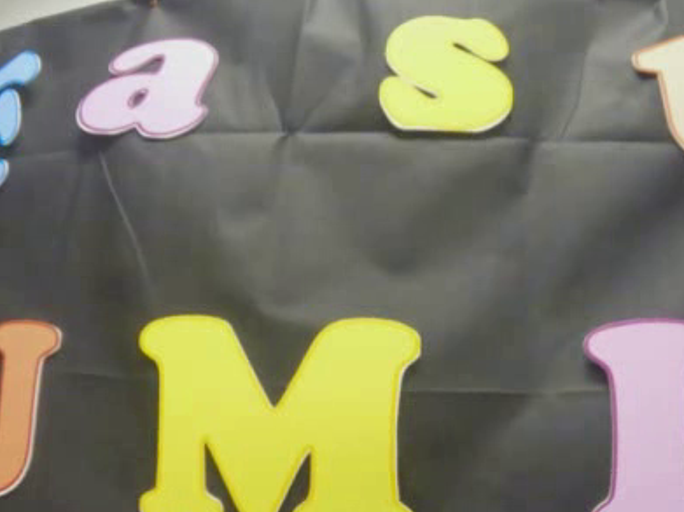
### Compute the depth of the spot at pixel x=565, y=256 in camera coordinates.
66.6 centimetres.

### Compute the depth of the spot at pixel x=170, y=346 in camera coordinates.
66.8 centimetres.

### Compute the depth of the spot at pixel x=203, y=252 in camera coordinates.
71.8 centimetres.

### Compute the depth of the spot at pixel x=186, y=207 in camera coordinates.
74.9 centimetres.

### Compute the depth of the spot at pixel x=488, y=158 in camera coordinates.
73.8 centimetres.

